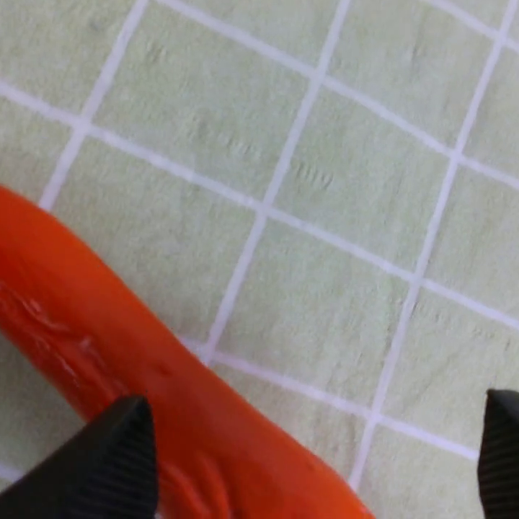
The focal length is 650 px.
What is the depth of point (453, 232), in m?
0.184
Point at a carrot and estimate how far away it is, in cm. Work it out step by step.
Pixel: (237, 469)
Edges: (69, 402), (151, 312)
Apparent size = sqrt((151 - 69)^2 + (402 - 312)^2) = 122 px
Real size ≈ 2.5 cm
Depth = focal length * real size / apparent size = 650 * 2.5 / 122 = 13.3 cm
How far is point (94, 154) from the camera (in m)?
0.153
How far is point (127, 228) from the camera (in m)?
0.154
